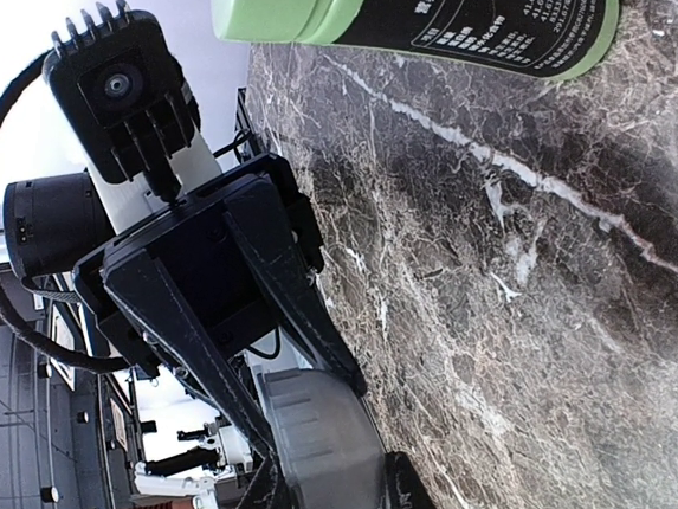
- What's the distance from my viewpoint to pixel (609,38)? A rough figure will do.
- 9 centimetres
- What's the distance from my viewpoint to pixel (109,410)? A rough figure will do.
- 474 centimetres
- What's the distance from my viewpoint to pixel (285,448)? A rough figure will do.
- 8 centimetres
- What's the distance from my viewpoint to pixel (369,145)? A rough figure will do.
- 24 centimetres
